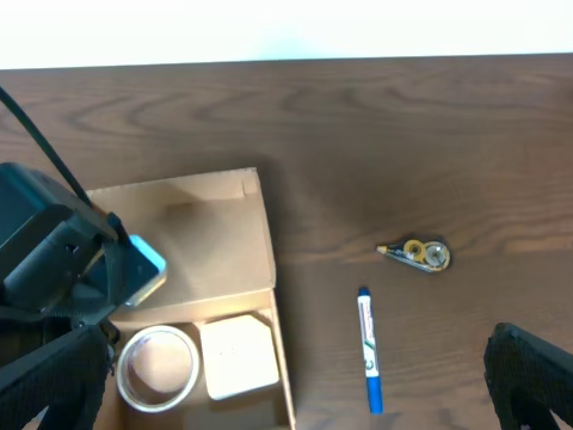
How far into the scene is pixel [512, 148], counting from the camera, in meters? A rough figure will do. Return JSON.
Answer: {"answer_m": 0.58}
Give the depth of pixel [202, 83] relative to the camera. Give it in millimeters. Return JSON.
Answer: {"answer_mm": 621}
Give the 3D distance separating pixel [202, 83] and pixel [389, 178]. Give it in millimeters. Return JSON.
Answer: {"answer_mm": 331}
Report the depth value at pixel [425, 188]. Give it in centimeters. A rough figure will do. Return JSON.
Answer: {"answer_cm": 55}
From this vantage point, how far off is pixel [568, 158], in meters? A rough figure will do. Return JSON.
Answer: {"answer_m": 0.57}
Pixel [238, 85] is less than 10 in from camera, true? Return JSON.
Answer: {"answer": false}
